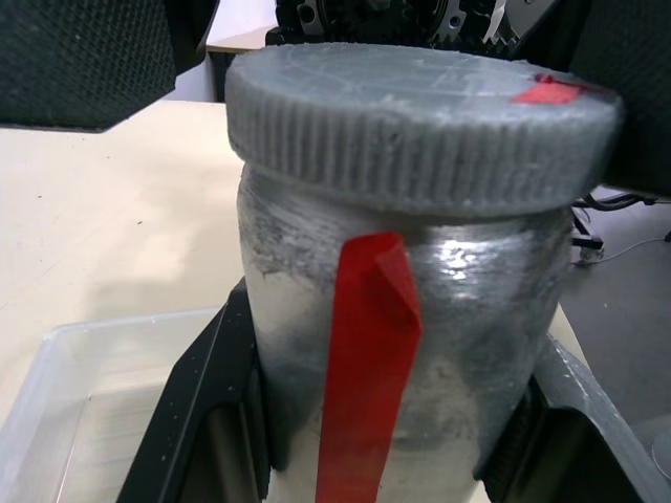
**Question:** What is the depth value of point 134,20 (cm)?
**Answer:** I'd estimate 6.1cm.

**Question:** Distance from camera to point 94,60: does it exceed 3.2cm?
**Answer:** Yes

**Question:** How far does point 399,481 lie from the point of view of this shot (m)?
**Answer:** It's about 0.063m away.

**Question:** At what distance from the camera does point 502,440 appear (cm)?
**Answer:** Close to 6.5cm.

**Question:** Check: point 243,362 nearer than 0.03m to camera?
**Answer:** No

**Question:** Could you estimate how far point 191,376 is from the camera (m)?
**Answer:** I'd estimate 0.062m.

